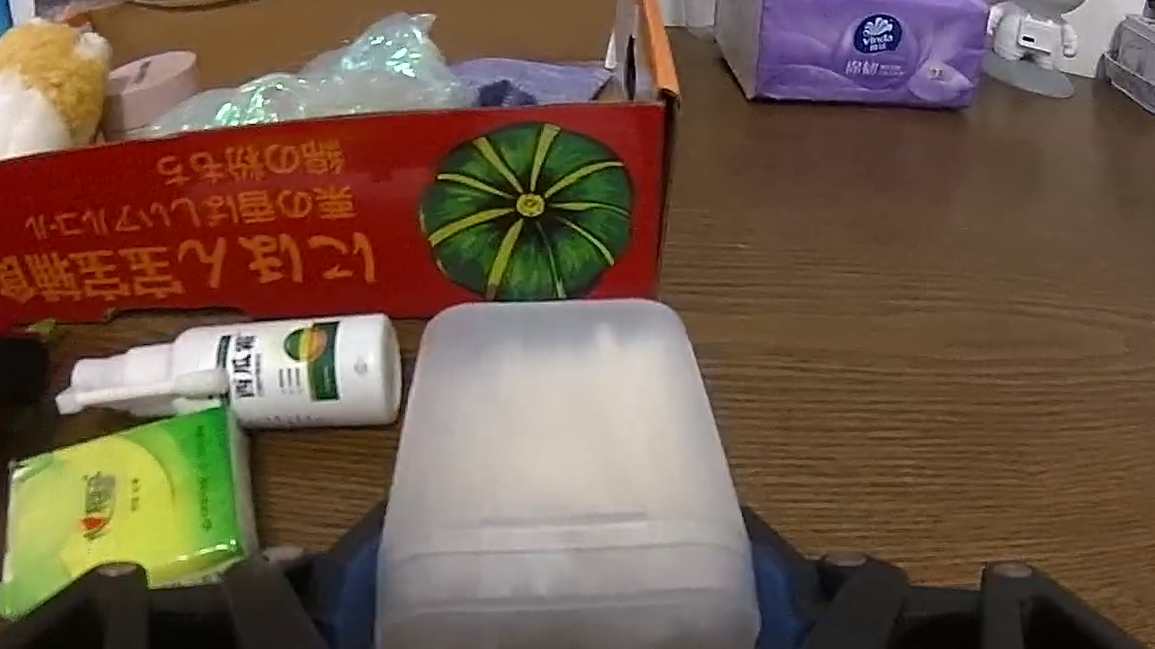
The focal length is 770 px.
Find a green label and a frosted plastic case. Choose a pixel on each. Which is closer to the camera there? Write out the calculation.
Green label: at (309, 346), depth ≈ 18.4 cm
Frosted plastic case: at (567, 566), depth ≈ 10.4 cm
Comparison: 10.4 < 18.4
Closer: frosted plastic case
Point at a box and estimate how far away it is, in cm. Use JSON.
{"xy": [802, 31], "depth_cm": 35.4}
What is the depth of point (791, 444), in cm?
19.4
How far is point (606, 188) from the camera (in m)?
0.20
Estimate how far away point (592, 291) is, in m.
0.23
